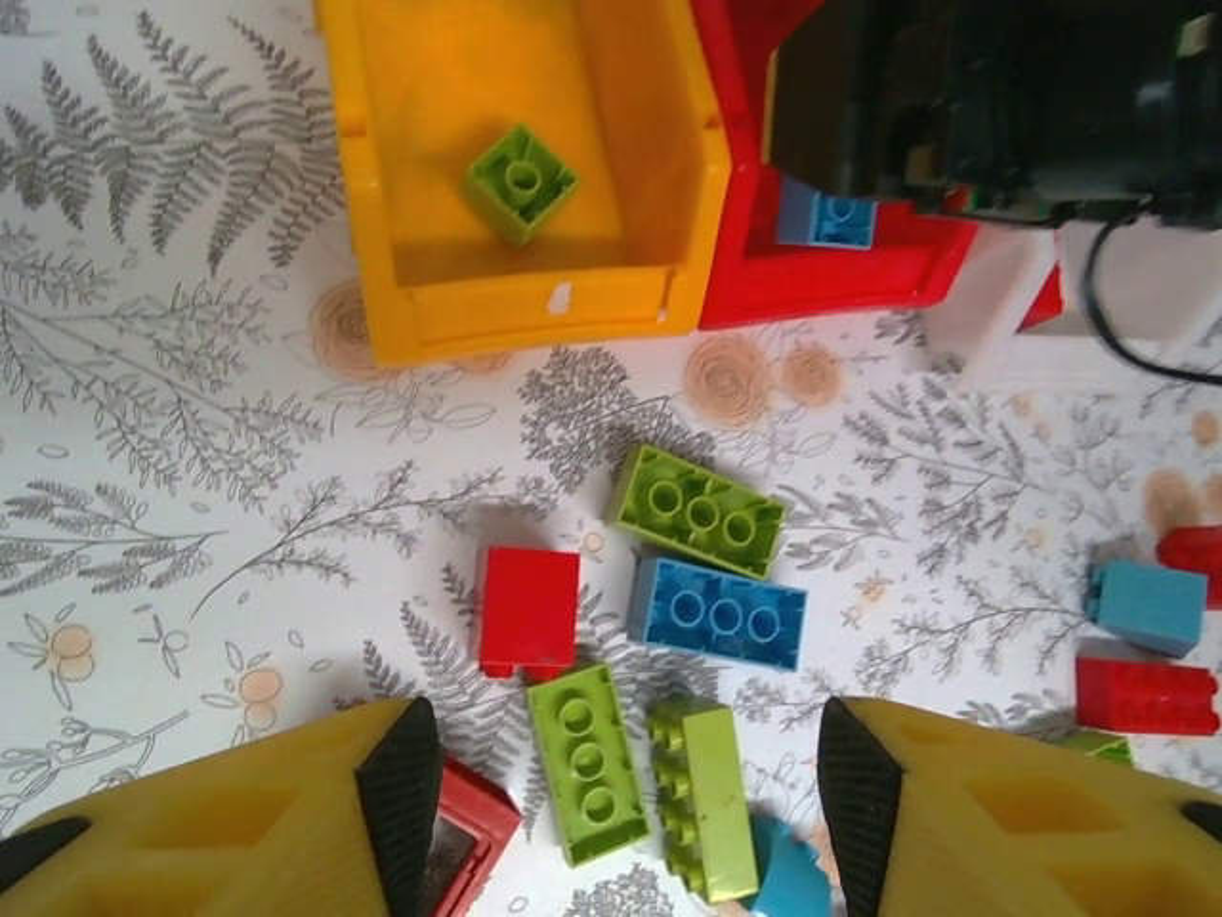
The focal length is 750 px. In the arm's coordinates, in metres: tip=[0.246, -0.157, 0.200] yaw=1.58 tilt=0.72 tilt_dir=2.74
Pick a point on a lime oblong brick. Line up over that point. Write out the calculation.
Lime oblong brick: at (695, 512)
Going straight down, the gripper lands at: (457, 653)
Error right in the picture ≈ 0.087 m
Error up in the picture ≈ 0.051 m
Picture right, in the arm's axes = (cos(yaw), sin(yaw)) = (cos(1.58), sin(1.58)) = (-0.009, 1.000)
Picture up, in the arm's axes = (-sin(yaw), cos(yaw)) = (-1.000, -0.009)
Move = error right × picture right + error up × picture up = 0.087 × (-0.009, 1.000) + 0.051 × (-1.000, -0.009) = (-0.052, 0.087) m
Goal = tip + move = (0.246, -0.157) + (-0.052, 0.087) = (0.194, -0.070) m
Distance to move = √((-0.052)² + 0.087²) = 0.101 m
Lined up already (within 0.02 m)? 0.101 ≥ 0.02, so no
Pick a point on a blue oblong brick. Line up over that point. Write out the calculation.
Blue oblong brick: at (716, 612)
Going straight down, the gripper lands at: (457, 653)
Error right in the picture ≈ 0.095 m
Error up in the picture ≈ 0.013 m
Picture right, in the arm's axes = (cos(yaw), sin(yaw)) = (cos(1.58), sin(1.58)) = (-0.009, 1.000)
Picture up, in the arm's axes = (-sin(yaw), cos(yaw)) = (-1.000, -0.009)
Move = error right × picture right + error up × picture up = 0.095 × (-0.009, 1.000) + 0.013 × (-1.000, -0.009) = (-0.014, 0.095) m
Goal = tip + move = (0.246, -0.157) + (-0.014, 0.095) = (0.232, -0.062) m
Distance to move = √((-0.014)² + 0.095²) = 0.096 m
Lined up already (within 0.02 m)? 0.096 ≥ 0.02, so no
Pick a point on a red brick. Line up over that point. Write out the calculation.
Red brick: at (529, 612)
Going straight down, the gripper lands at: (457, 653)
Error right in the picture ≈ 0.019 m
Error up in the picture ≈ 0.015 m
Picture right, in the arm's axes = (cos(yaw), sin(yaw)) = (cos(1.58), sin(1.58)) = (-0.009, 1.000)
Picture up, in the arm's axes = (-sin(yaw), cos(yaw)) = (-1.000, -0.009)
Move = error right × picture right + error up × picture up = 0.019 × (-0.009, 1.000) + 0.015 × (-1.000, -0.009) = (-0.015, 0.019) m
Goal = tip + move = (0.246, -0.157) + (-0.015, 0.019) = (0.231, -0.138) m
Distance to move = √((-0.015)² + 0.019²) = 0.024 m
Lined up already (within 0.02 m)? 0.024 ≥ 0.02, so no
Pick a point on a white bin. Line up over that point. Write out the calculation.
White bin: at (1012, 325)
Going straight down, the gripper lands at: (457, 653)
Error right in the picture ≈ 0.210 m
Error up in the picture ≈ 0.125 m
Picture right, in the arm's axes = (cos(yaw), sin(yaw)) = (cos(1.58), sin(1.58)) = (-0.009, 1.000)
Picture up, in the arm's axes = (-sin(yaw), cos(yaw)) = (-1.000, -0.009)
Move = error right × picture right + error up × picture up = 0.210 × (-0.009, 1.000) + 0.125 × (-1.000, -0.009) = (-0.127, 0.209) m
Goal = tip + move = (0.246, -0.157) + (-0.127, 0.209) = (0.119, 0.052) m
Distance to move = √((-0.127)² + 0.209²) = 0.245 m
Lined up already (within 0.02 m)? 0.245 ≥ 0.02, so no
